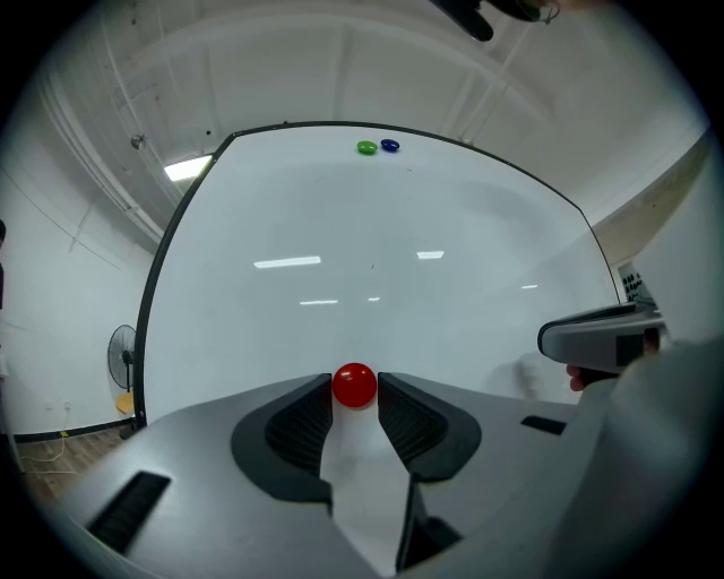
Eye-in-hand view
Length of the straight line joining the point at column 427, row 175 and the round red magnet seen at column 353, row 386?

0.255 metres

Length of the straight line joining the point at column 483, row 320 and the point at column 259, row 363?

0.189 metres

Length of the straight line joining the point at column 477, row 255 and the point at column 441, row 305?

0.080 metres

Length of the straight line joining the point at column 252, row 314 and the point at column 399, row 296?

0.116 metres

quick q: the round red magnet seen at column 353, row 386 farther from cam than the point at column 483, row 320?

no

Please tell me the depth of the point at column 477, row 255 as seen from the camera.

0.161 metres

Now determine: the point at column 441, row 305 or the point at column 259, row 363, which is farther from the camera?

the point at column 441, row 305

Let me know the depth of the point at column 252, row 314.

0.117 metres

